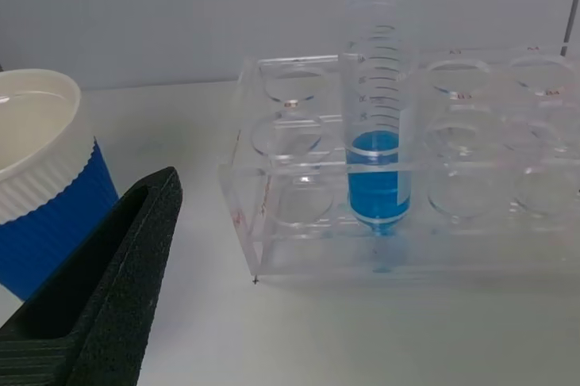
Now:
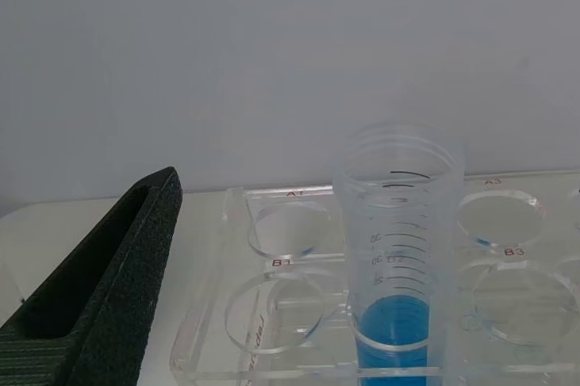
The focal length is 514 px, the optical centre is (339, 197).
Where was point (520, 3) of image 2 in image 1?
out of view
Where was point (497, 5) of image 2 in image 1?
out of view
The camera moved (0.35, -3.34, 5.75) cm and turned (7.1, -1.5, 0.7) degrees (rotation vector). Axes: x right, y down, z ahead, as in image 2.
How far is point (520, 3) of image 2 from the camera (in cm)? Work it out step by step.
In image 1: out of view, so can't triangulate
Estimated depth: about 24.8 cm
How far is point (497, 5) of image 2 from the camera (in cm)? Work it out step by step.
In image 1: out of view, so can't triangulate
Estimated depth: about 24.9 cm
